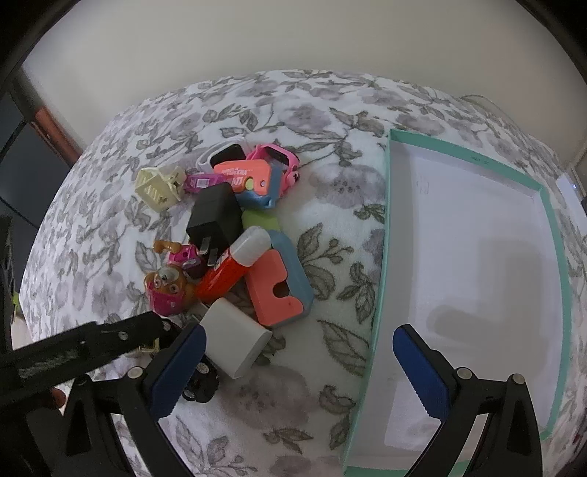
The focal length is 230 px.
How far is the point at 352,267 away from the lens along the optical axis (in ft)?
0.568

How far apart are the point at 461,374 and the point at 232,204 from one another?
0.182 metres

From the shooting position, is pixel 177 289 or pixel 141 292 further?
pixel 141 292

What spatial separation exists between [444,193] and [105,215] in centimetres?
44.1

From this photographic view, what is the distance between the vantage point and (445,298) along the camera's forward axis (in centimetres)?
15.0

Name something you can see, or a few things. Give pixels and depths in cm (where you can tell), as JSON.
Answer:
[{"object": "teal-rimmed box", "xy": [465, 263], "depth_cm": 15.7}, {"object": "white charger block", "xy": [234, 337], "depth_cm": 13.8}, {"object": "pink watch", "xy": [278, 161]}]

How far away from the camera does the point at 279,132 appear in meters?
0.247

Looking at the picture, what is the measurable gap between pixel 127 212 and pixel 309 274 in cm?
25.5

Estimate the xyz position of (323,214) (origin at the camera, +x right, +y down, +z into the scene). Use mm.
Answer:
(22, -39, 194)

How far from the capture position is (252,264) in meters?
0.160

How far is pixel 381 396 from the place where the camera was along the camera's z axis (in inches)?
5.17

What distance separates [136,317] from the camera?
11.2 cm

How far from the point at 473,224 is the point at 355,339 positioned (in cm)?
16.0

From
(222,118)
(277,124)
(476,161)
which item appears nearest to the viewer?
(476,161)

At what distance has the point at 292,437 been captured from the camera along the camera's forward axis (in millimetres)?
128

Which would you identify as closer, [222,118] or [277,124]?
[277,124]

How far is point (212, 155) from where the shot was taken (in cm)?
20.2

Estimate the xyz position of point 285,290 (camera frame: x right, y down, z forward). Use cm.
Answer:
(-0.8, 2.2, 15.7)
